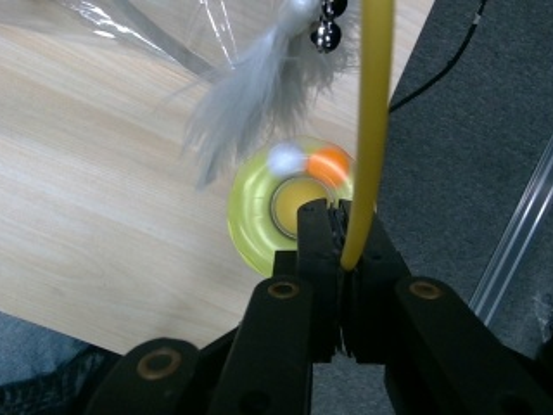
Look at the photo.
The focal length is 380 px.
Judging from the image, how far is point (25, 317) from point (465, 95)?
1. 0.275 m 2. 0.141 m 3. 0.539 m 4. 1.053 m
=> 4. 1.053 m
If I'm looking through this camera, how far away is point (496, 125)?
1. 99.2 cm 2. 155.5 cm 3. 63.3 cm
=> 1. 99.2 cm
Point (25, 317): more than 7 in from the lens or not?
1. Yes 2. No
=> 1. Yes
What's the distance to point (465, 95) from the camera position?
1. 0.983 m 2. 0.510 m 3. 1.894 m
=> 1. 0.983 m
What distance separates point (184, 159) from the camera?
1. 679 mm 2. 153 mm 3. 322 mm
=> 3. 322 mm
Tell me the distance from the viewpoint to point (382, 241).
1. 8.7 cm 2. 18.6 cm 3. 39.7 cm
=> 1. 8.7 cm
